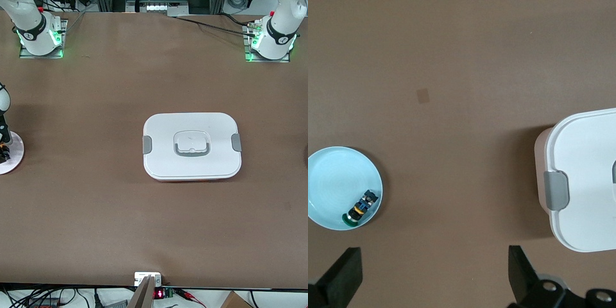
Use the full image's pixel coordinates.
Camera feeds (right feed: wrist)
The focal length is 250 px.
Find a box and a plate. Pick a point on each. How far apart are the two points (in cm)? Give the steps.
Box: at (604, 186), depth ≈ 40.3 cm
Plate: at (325, 190), depth ≈ 55.0 cm
Difference across the image ≈ 53.2 cm
Depth difference = 55.0 − 40.3 = 14.7 cm
Total distance = √(difference across the image² + depth difference²) = √(53.2² + 14.7²) = 55.2 cm
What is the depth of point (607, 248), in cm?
41.7
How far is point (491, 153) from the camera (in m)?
0.55
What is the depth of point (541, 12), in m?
0.52
